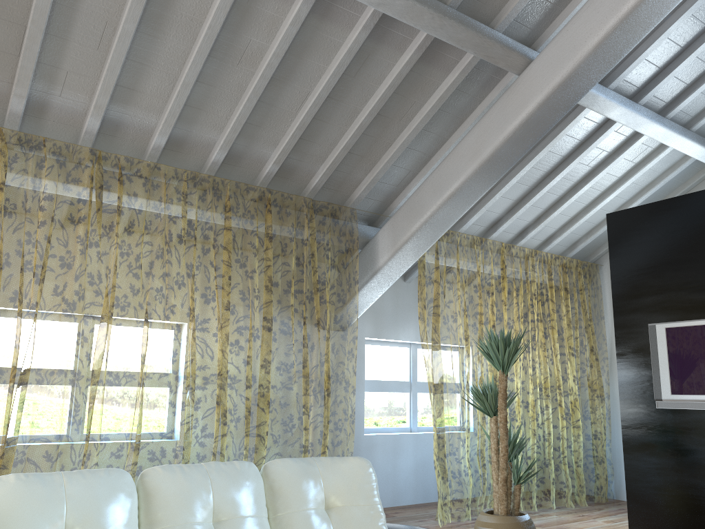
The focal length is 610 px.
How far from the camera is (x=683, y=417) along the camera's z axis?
4.49 metres

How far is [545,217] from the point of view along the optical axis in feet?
20.0

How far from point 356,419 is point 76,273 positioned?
5505 mm

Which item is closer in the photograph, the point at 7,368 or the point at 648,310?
the point at 648,310

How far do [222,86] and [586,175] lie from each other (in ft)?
11.7

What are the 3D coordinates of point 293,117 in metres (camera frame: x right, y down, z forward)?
(-0.41, -1.04, 4.30)

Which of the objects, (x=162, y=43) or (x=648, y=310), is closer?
(x=162, y=43)

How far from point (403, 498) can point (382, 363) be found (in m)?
1.32

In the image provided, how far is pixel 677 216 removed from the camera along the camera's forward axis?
4.73 m

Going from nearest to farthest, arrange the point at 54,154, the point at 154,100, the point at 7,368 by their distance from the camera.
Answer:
the point at 154,100 < the point at 7,368 < the point at 54,154

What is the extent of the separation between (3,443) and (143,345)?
6.48 meters

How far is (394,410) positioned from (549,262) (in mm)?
14061

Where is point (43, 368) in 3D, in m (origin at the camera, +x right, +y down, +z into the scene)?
(-4.34, 1.45, 8.57)

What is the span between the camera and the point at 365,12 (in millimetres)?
3739

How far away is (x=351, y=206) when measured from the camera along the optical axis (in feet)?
17.0

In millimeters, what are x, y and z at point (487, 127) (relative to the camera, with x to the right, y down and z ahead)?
(946, -961, 4293)

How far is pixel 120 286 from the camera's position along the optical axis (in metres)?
9.37

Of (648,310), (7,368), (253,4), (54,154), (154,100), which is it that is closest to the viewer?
(253,4)

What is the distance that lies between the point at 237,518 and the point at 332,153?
307cm

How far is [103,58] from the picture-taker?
141 inches

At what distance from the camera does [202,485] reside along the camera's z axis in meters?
2.14

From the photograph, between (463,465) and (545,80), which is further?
(463,465)

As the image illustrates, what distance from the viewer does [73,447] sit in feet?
27.7
